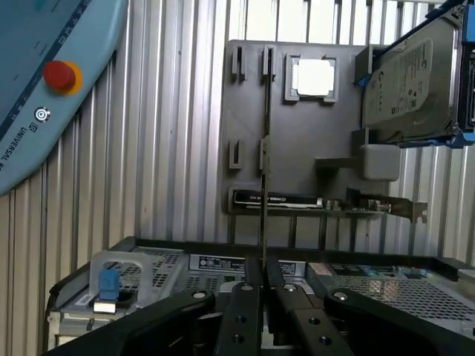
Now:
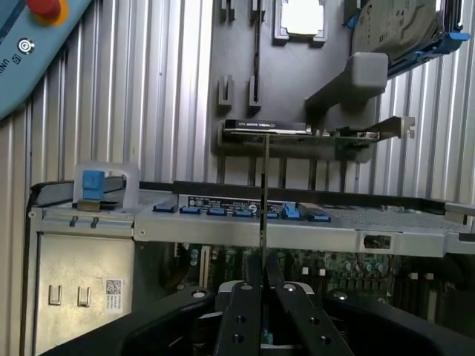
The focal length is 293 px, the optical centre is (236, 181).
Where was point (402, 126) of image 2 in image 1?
[414, 210]
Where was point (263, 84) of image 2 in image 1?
[273, 144]
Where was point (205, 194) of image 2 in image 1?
[216, 254]
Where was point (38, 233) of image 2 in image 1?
[57, 336]
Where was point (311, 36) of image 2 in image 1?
[321, 97]
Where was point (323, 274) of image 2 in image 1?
hidden
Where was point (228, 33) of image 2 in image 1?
[239, 93]
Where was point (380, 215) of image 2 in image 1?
[390, 287]
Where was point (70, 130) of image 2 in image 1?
[83, 190]
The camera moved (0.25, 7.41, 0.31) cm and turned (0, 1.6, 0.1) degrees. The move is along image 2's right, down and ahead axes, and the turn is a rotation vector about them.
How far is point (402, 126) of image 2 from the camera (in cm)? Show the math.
Same point in image 1: (414, 210)
Lens distortion: small
Without the rotation = (414, 210) rotated by (0, -1.6, -0.1) degrees = (403, 209)
Shift in y = 209 - 126 = 83 px
Pixels from centre = 209 - 181 = 28 px
Depth = (focal length · move down - pixels from centre · move ahead) / shift = (293 · 7.41 - 28 · 0.31) / 83 = (2171.13 - 8.68) / 83 = 2162.45 / 83 = 26.1 cm
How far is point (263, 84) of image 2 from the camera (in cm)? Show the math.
Same point in image 1: (273, 144)
Lens distortion: small
Without the rotation = (273, 144) rotated by (0, -1.6, -0.1) degrees = (265, 144)
Shift in y = 144 - 84 = 60 px
Pixels from centre = 144 - 181 = -37 px
Depth = (focal length · move down - pixels from centre · move ahead) / shift = (293 · 7.41 - (-37) · 0.31) / 60 = (2171.13 - (-11.47)) / 60 = 2182.6 / 60 = 36.4 cm
